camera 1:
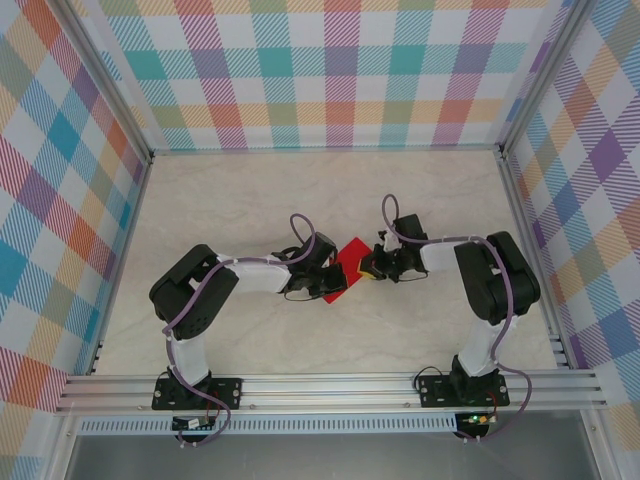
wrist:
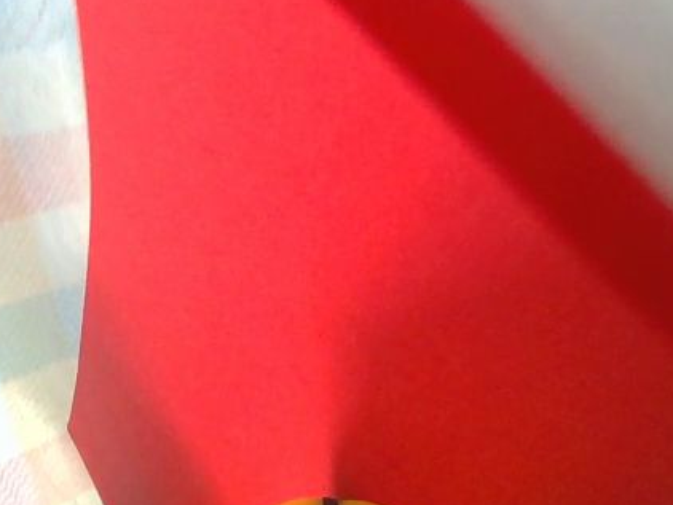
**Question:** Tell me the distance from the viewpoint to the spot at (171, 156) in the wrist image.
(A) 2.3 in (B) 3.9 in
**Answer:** B

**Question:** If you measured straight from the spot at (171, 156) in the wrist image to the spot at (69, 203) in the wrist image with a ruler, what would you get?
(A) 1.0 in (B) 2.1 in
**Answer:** B

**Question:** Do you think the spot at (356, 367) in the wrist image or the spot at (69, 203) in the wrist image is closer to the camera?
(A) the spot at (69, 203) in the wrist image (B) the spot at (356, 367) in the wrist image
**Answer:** B

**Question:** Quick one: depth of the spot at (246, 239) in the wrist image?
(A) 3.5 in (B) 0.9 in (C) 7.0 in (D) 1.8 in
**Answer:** A

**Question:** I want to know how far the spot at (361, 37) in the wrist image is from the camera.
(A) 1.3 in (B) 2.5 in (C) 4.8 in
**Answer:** B

